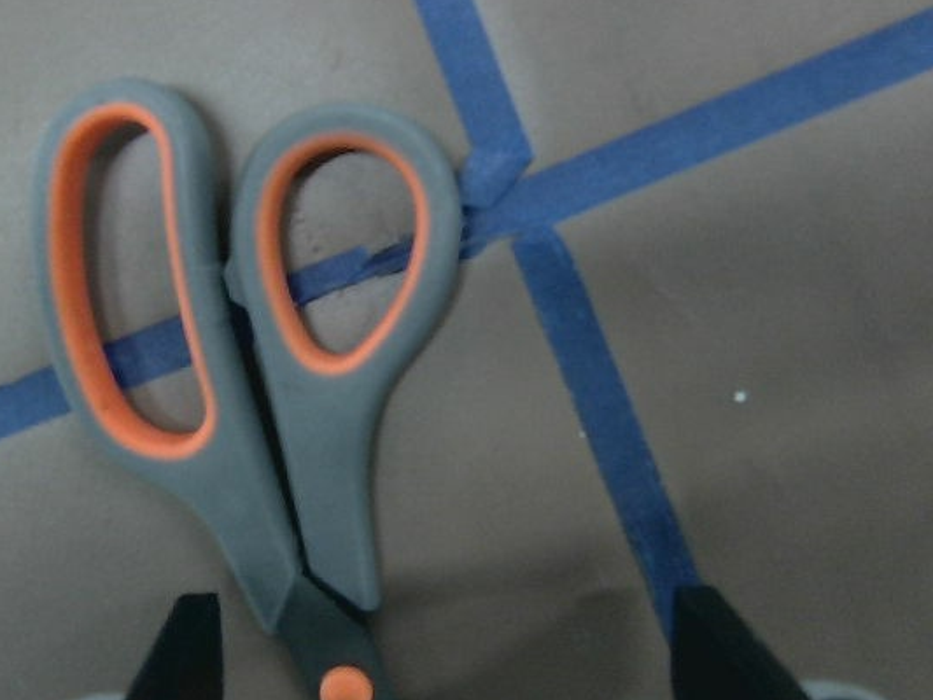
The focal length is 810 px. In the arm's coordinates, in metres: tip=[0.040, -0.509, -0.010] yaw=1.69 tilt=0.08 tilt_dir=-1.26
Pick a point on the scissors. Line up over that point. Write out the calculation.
Scissors: at (301, 566)
Spot straight below the gripper: (442, 618)
Offset right in the picture ≈ -0.027 m
Offset up in the picture ≈ 0.013 m
Picture right, in the arm's axes = (cos(yaw), sin(yaw)) = (cos(1.69), sin(1.69)) = (-0.119, 0.993)
Picture up, in the arm's axes = (-sin(yaw), cos(yaw)) = (-0.993, -0.119)
Move = offset right × picture right + offset up × picture up = -0.027 × (-0.119, 0.993) + 0.013 × (-0.993, -0.119) = (-0.010, -0.028) m
New position = tip + move = (0.040, -0.509) + (-0.010, -0.028) = (0.030, -0.537) m
Distance to move = √((-0.010)² + (-0.028)²) = 0.030 m
Lined up already (within 0.02 m)? 0.030 ≥ 0.02, so no
